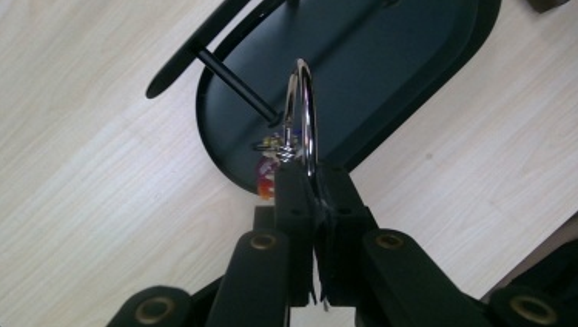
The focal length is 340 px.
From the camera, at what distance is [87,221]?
298 millimetres

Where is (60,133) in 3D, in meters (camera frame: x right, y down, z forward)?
(-0.202, -0.027, 0.287)

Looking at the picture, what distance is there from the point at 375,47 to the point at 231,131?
0.496ft

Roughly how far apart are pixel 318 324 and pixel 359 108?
0.216 metres

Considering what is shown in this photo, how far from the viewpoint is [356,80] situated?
309mm

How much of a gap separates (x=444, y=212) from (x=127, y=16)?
1.131 feet

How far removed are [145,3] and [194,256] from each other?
230 mm

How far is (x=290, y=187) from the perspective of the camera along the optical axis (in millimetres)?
97

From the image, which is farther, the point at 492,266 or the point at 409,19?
the point at 492,266

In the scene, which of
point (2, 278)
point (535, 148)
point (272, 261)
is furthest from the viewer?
point (535, 148)

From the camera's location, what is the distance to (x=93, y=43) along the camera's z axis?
0.925 ft

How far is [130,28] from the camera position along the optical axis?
0.932 ft

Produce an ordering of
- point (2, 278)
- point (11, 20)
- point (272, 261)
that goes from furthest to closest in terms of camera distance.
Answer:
1. point (2, 278)
2. point (11, 20)
3. point (272, 261)

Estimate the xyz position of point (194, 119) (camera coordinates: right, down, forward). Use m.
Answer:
(-0.085, -0.039, 0.298)

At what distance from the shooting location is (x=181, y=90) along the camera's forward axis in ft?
0.966

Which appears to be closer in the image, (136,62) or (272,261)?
(272,261)

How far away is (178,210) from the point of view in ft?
1.004

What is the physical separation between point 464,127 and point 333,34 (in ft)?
0.504

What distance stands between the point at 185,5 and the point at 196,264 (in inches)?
9.24

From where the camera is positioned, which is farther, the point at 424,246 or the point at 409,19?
the point at 424,246

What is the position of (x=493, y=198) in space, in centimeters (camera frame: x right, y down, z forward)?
(20.3, 3.5, 33.8)

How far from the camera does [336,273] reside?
0.272 ft

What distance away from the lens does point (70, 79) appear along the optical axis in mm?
283
